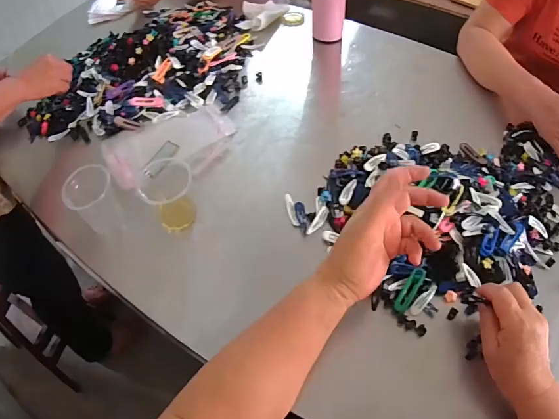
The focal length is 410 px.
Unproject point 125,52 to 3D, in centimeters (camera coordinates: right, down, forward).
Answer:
(-30.7, -29.9, 70.9)

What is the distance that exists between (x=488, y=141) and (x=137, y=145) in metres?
0.56

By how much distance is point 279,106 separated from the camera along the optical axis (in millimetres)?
650

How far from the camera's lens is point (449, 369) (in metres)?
0.41

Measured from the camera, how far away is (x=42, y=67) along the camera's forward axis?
0.58 meters

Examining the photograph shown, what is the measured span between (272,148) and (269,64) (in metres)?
0.22

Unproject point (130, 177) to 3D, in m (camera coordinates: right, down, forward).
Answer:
(-0.219, -0.043, 0.566)

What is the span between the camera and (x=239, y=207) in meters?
0.53

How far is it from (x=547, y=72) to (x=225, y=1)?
770 mm

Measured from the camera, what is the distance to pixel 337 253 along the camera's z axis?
1.199 ft

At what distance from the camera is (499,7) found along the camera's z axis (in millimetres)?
623

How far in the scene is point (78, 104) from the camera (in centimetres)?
67.7

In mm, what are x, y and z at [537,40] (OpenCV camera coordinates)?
(503, -322, 621)

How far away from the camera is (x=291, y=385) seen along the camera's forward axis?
370 millimetres

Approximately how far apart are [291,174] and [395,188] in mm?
237

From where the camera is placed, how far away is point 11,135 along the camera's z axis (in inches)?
26.27
